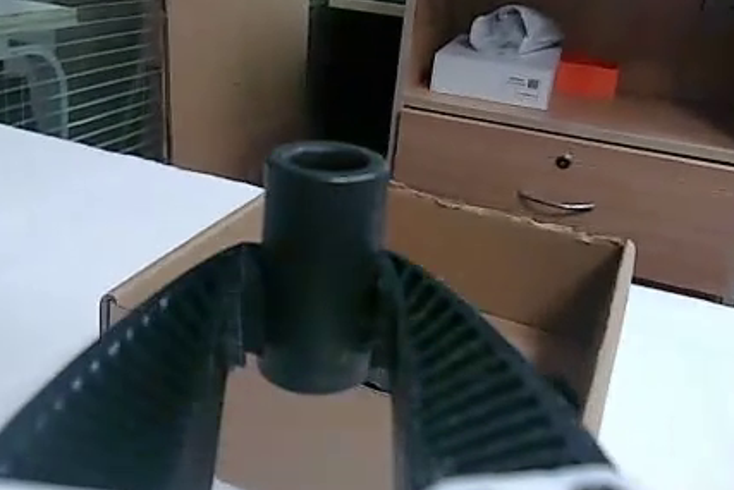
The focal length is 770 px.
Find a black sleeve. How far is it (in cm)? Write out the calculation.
Position in the image: (324, 241)
Edge pixels: (308, 392), (330, 142)
Size in pixels = √((330 - 308)² + (392 - 142)²) = 251 px
Actual size ≈ 4.1 cm
Distance = focal length · actual size / size in pixels = 770 · 4.1 / 251 = 12.6 cm
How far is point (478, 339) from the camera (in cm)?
10.5
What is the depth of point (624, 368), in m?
0.33
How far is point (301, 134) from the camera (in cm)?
162.6
